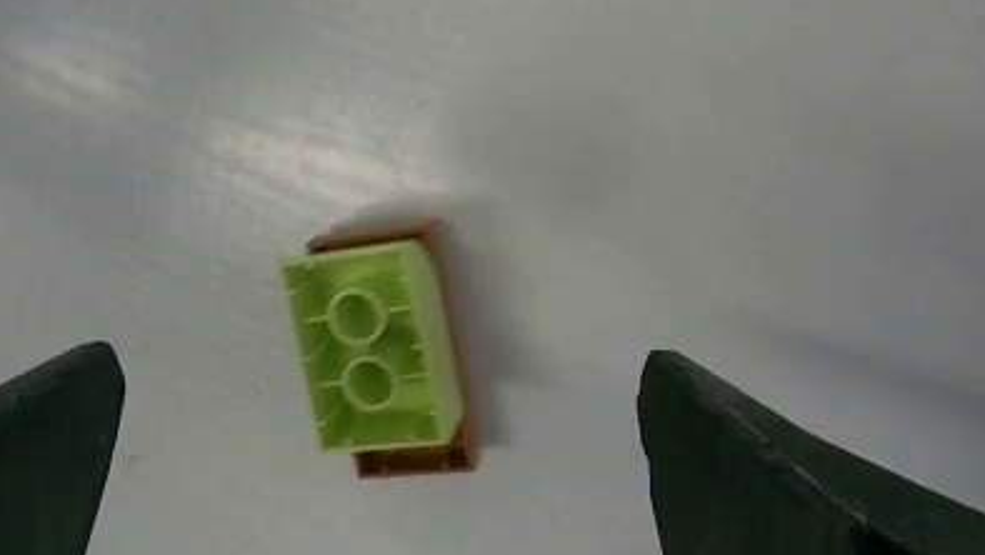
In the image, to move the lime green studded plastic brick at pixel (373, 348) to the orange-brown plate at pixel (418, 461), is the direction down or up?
down

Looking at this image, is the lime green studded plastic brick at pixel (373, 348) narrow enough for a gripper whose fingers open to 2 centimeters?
no

